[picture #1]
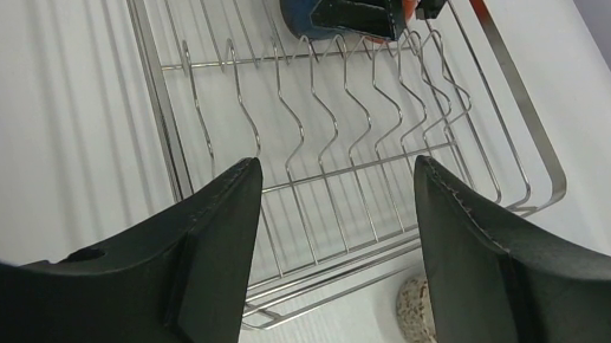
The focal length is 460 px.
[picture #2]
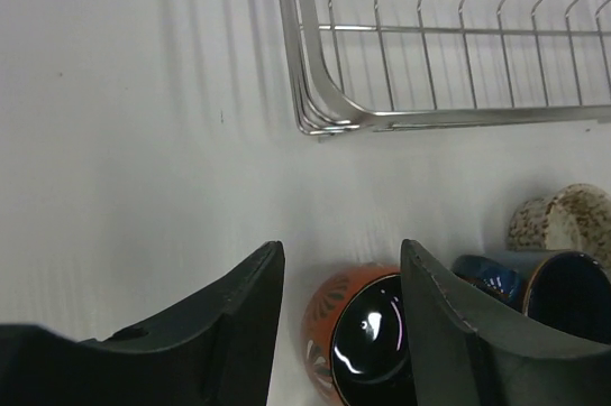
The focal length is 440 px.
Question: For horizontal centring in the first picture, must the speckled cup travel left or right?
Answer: Left.

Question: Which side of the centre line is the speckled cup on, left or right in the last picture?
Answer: Right.

